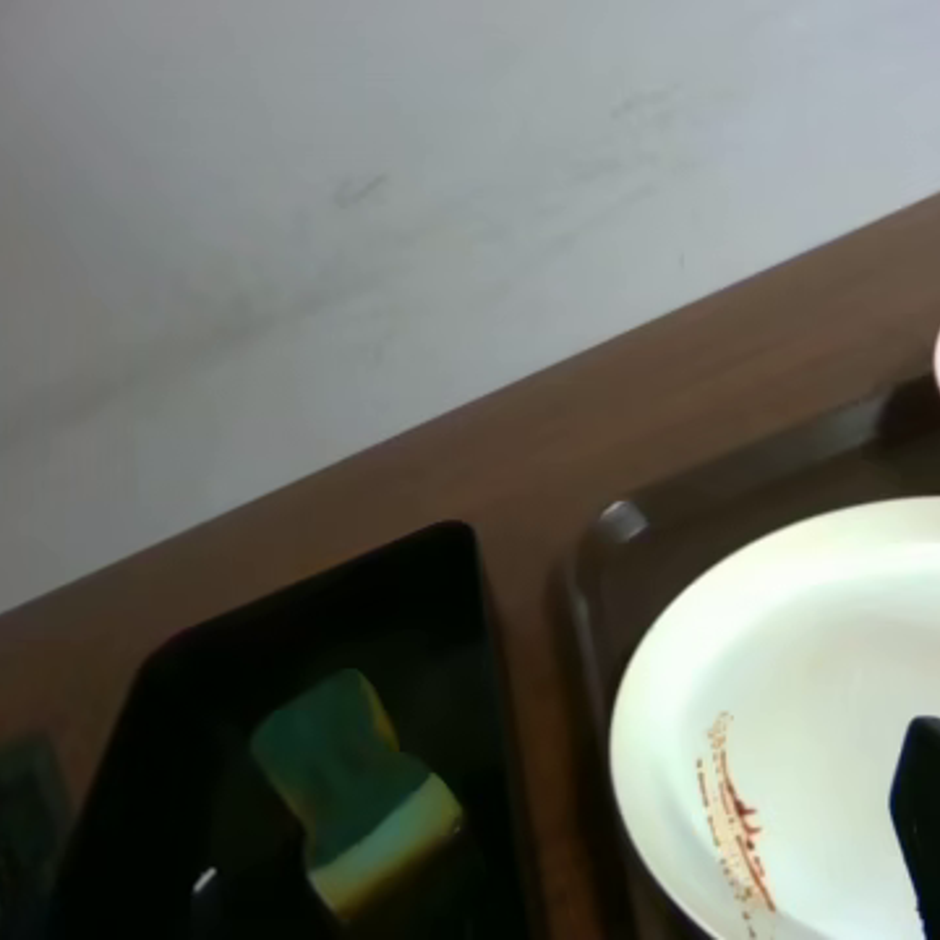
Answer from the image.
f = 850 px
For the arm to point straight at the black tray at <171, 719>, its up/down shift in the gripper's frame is 21.8 cm down.
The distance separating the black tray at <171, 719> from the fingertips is 36.3 cm.
